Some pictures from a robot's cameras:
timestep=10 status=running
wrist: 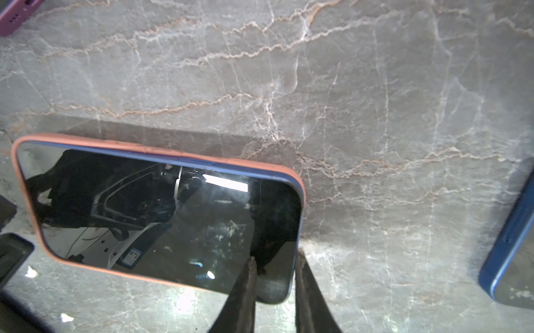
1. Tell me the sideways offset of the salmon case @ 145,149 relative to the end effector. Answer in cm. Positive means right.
-6.7
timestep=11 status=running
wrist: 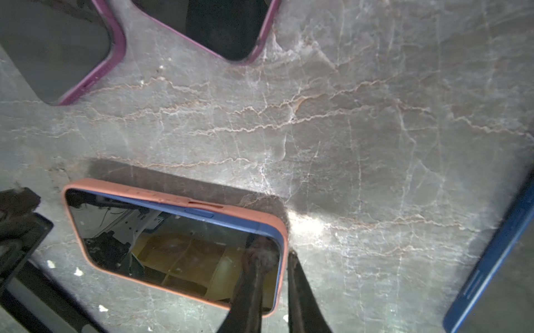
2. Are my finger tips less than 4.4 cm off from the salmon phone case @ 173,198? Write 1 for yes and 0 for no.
0
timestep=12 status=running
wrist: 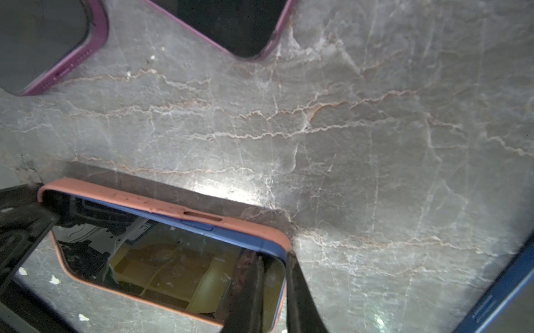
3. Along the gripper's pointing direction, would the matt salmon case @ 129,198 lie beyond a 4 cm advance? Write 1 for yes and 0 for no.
0
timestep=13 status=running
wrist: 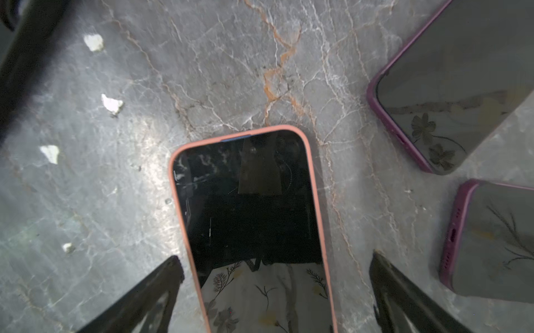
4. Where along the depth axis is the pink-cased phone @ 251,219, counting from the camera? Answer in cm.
10.3
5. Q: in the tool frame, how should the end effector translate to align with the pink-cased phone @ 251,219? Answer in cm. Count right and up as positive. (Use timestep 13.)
(-1.1, 1.4)
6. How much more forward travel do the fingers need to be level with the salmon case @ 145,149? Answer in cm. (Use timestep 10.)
3.1
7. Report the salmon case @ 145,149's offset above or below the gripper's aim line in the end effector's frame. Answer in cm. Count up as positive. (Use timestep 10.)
4.7
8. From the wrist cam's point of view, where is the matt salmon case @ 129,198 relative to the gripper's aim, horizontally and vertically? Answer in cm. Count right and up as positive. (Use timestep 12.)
(-8.0, 2.1)
